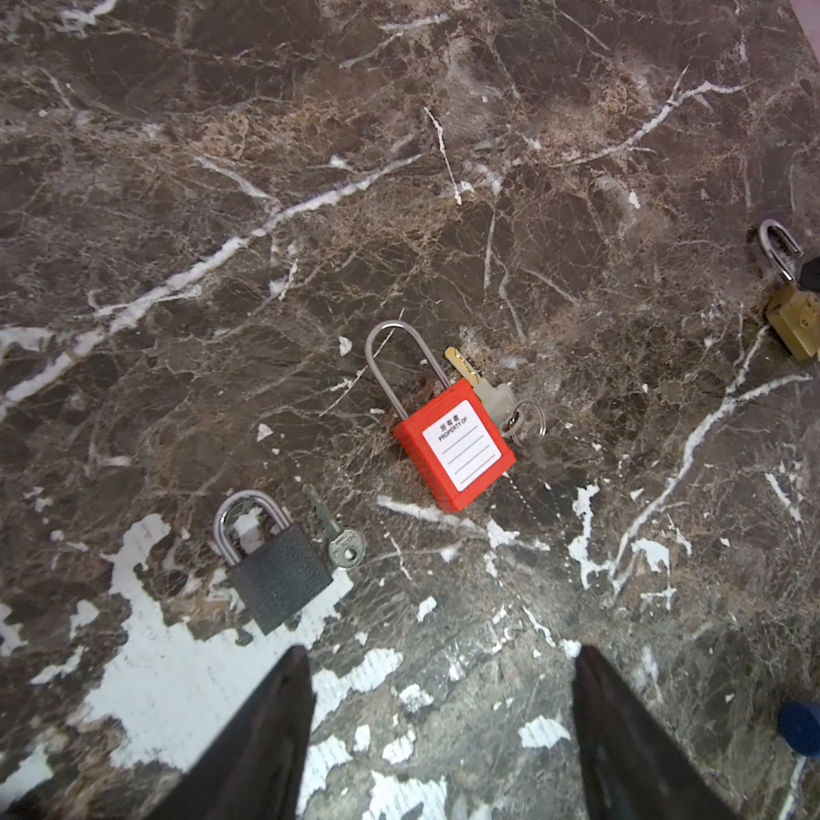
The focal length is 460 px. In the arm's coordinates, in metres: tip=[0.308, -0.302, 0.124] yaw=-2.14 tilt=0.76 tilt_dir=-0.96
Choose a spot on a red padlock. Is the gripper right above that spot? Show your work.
Red padlock: pixel (454, 445)
Spot straight below the gripper: (341, 595)
Gap right in the picture ≈ 0.044 m
Gap up in the picture ≈ 0.060 m
Picture right, in the arm's axes = (cos(yaw), sin(yaw)) = (cos(-2.14), sin(-2.14)) = (-0.539, -0.842)
Picture up, in the arm's axes = (-sin(yaw), cos(yaw)) = (0.842, -0.539)
Move = gap right · picture right + gap up · picture up = 0.044 · (-0.539, -0.842) + 0.060 · (0.842, -0.539) = (0.027, -0.069) m
New position = tip + move = (0.308, -0.302) + (0.027, -0.069) = (0.335, -0.371) m
Length of the move = √(0.027² + (-0.069)²) = 0.074 m
Lined up (within 0.02 m)? 0.074 ≥ 0.02, so no
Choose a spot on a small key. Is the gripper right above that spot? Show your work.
Small key: pixel (344, 539)
Spot straight below the gripper: (341, 595)
Gap right in the picture ≈ 0.000 m
Gap up in the picture ≈ 0.022 m
Picture right, in the arm's axes = (cos(yaw), sin(yaw)) = (cos(-2.14), sin(-2.14)) = (-0.539, -0.842)
Picture up, in the arm's axes = (-sin(yaw), cos(yaw)) = (0.842, -0.539)
Move = gap right · picture right + gap up · picture up = 0.000 · (-0.539, -0.842) + 0.022 · (0.842, -0.539) = (0.019, -0.012) m
New position = tip + move = (0.308, -0.302) + (0.019, -0.012) = (0.327, -0.314) m
Length of the move = √(0.019² + (-0.012)²) = 0.022 m
Lined up (within 0.02 m)? 0.022 ≥ 0.02, so no
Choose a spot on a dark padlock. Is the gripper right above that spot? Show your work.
Dark padlock: pixel (281, 576)
Spot straight below the gripper: (341, 595)
Gap right in the picture ≈ -0.026 m
Gap up in the picture ≈ 0.009 m
Picture right, in the arm's axes = (cos(yaw), sin(yaw)) = (cos(-2.14), sin(-2.14)) = (-0.539, -0.842)
Picture up, in the arm's axes = (-sin(yaw), cos(yaw)) = (0.842, -0.539)
Move = gap right · picture right + gap up · picture up = -0.026 · (-0.539, -0.842) + 0.009 · (0.842, -0.539) = (0.022, 0.017) m
New position = tip + move = (0.308, -0.302) + (0.022, 0.017) = (0.330, -0.285) m
Length of the move = √(0.022² + 0.017²) = 0.028 m
Lined up (within 0.02 m)? 0.028 ≥ 0.02, so no
